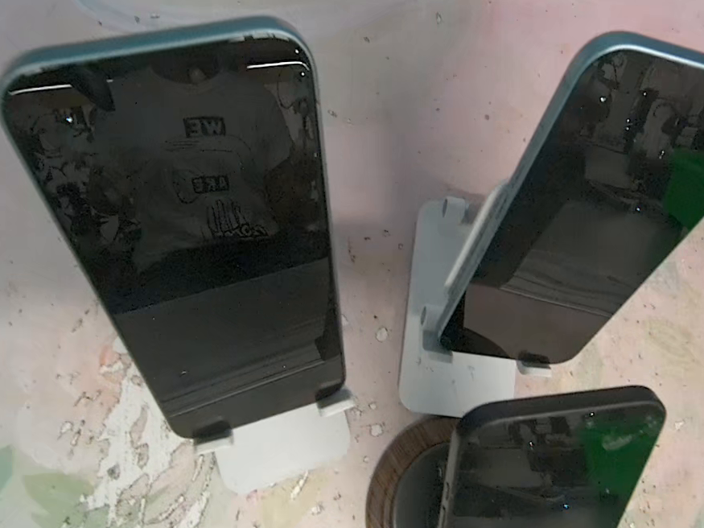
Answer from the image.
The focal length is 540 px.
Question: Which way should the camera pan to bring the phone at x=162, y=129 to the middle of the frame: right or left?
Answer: Left

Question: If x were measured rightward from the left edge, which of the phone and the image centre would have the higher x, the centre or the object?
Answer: The centre

